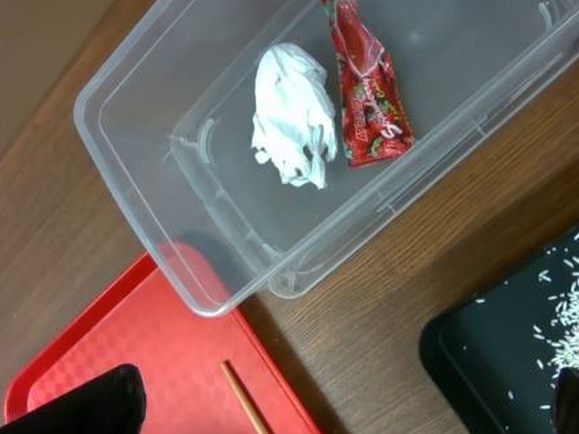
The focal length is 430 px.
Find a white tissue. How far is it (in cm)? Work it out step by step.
Position in the image: (294, 108)
Edge pixels: (292, 184), (299, 48)
Size in pixels = sqrt((299 - 292)^2 + (184 - 48)^2) = 136 px
Physical size: about 10.1 cm
Depth = focal length * physical size / size in pixels = 430 * 10.1 / 136 = 31.9 cm
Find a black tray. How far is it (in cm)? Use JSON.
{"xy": [481, 350], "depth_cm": 30.6}
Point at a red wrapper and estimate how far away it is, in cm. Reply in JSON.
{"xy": [380, 140], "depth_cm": 30.1}
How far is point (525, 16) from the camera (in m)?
0.296
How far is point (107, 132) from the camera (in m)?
0.295
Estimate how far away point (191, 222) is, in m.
0.333
